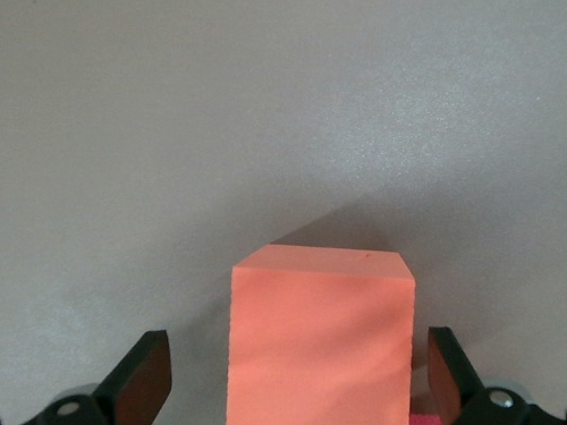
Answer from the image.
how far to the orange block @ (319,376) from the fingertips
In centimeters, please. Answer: 2.1cm
